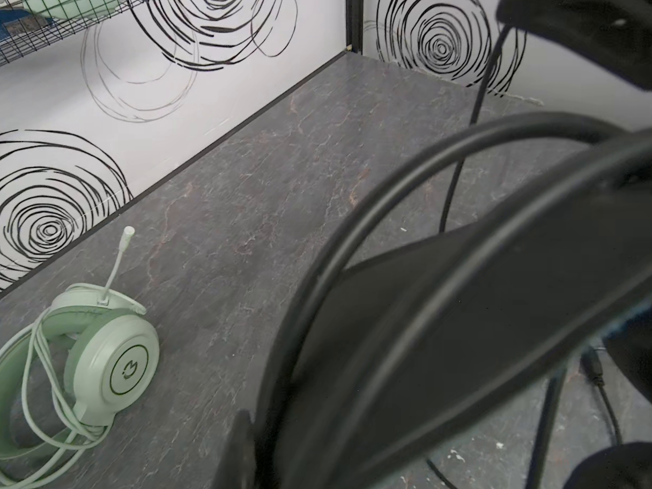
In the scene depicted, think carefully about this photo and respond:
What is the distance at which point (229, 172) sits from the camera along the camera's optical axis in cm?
62.1

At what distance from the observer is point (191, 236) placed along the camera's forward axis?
21.42 inches

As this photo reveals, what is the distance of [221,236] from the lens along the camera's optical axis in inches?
21.30

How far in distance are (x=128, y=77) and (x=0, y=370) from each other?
432 millimetres

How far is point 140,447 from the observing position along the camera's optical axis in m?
0.379

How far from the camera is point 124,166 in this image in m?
0.597

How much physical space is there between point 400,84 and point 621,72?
601 mm

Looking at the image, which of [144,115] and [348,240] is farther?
[144,115]

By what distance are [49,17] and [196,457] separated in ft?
1.410

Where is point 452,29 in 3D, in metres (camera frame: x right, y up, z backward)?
(0.241, 0.394, -0.726)

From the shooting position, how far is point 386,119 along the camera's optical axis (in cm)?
67.3

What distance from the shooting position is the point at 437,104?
0.686 m

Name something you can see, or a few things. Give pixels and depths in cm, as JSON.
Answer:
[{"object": "mint-green headphones", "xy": [91, 367], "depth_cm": 33.4}]

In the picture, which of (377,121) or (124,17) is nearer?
(124,17)

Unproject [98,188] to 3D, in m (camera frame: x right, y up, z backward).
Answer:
(-0.405, 0.092, -0.579)

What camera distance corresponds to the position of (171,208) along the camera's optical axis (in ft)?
1.909

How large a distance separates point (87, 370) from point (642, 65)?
0.447m

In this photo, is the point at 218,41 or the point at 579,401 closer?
the point at 579,401
